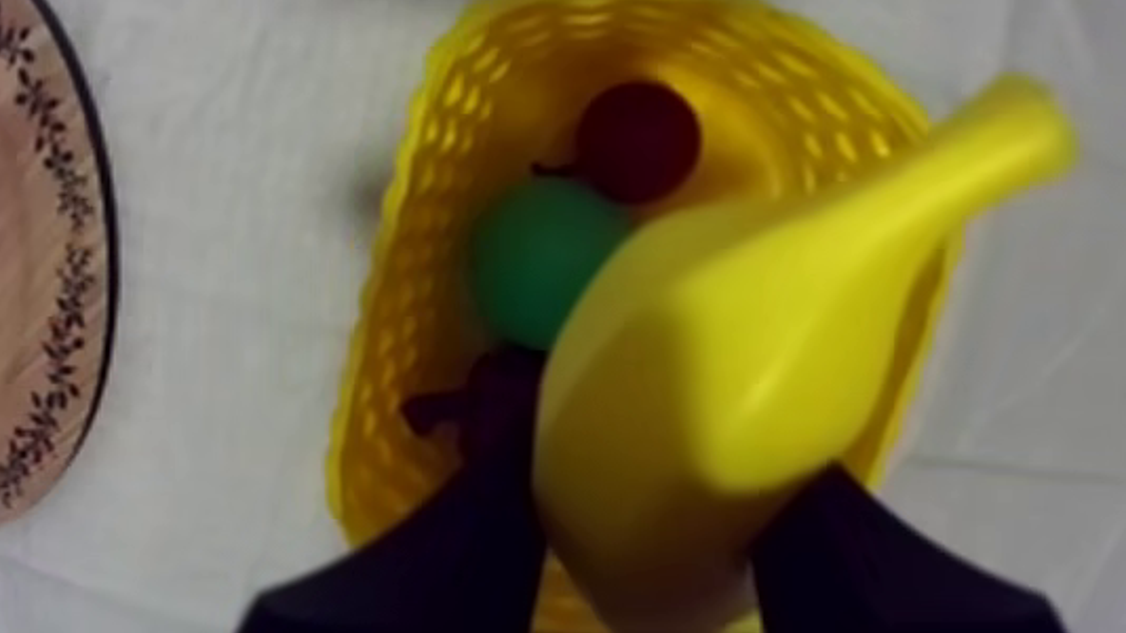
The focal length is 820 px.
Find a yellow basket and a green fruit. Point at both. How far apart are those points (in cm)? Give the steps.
Yellow basket: pixel (808, 117), depth ≈ 29.8 cm
Green fruit: pixel (551, 231), depth ≈ 27.4 cm
Offset in the image plane ≈ 10.0 cm
Depth offset = 29.8 - 27.4 = 2.4 cm
Distance = √(offset in the image plane² + depth offset²) = √(10.0² + 2.4²) = 10.3 cm
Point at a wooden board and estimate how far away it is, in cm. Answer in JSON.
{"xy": [30, 184], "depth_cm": 26.9}
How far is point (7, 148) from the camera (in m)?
0.265
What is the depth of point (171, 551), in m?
0.312
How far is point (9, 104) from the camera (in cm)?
26.1
